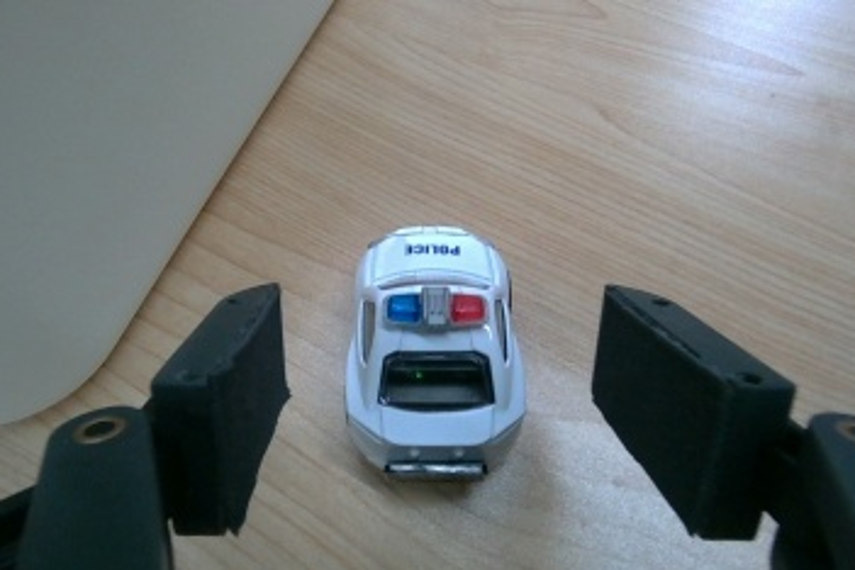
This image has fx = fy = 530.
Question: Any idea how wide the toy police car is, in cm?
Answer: I'd put it at 4 cm.

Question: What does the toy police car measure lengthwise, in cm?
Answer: 6 cm end to end.

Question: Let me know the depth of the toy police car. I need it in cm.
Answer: Estimated at 12 cm.

